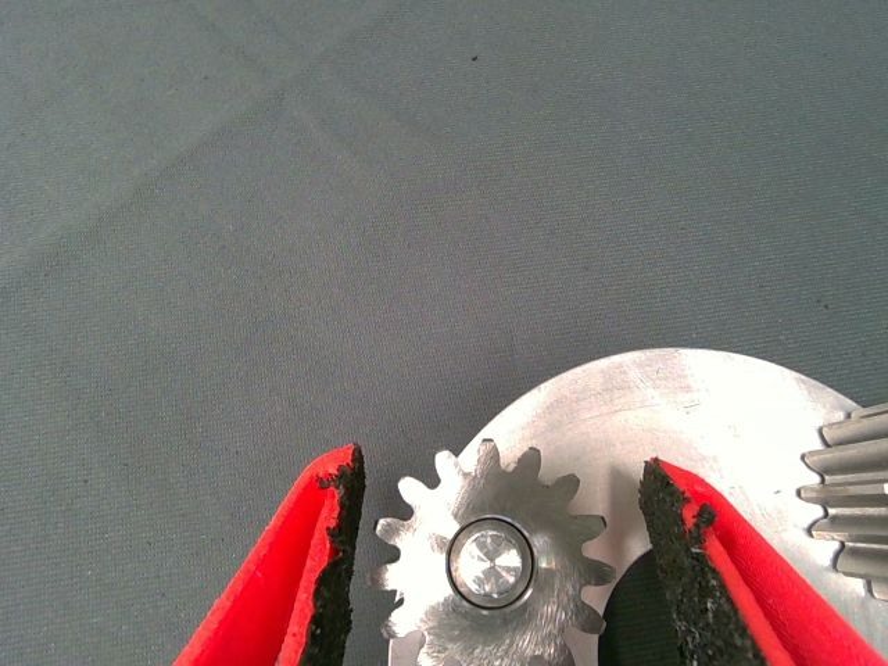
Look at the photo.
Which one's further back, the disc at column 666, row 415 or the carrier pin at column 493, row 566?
the disc

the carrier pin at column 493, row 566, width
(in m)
0.013 m

